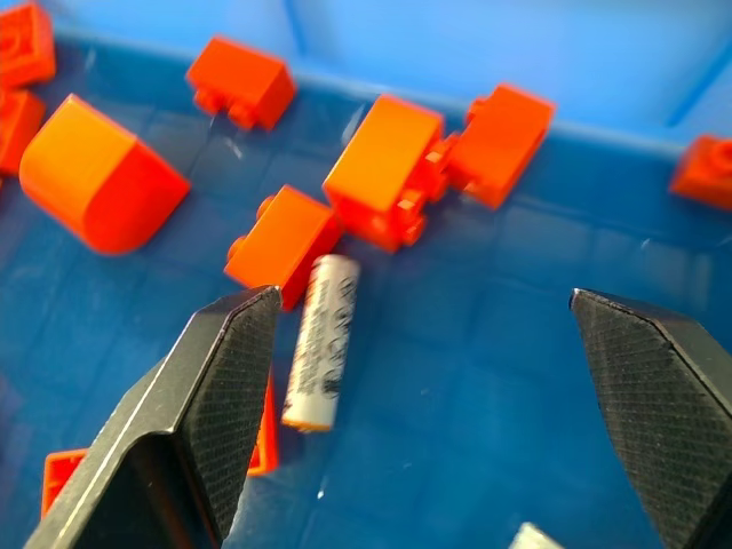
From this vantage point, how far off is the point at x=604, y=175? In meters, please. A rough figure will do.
Approximately 0.16 m
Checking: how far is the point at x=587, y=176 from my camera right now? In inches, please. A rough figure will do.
Approximately 6 in
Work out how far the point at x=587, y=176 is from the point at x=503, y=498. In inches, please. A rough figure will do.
Approximately 4 in
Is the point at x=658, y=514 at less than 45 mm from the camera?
No
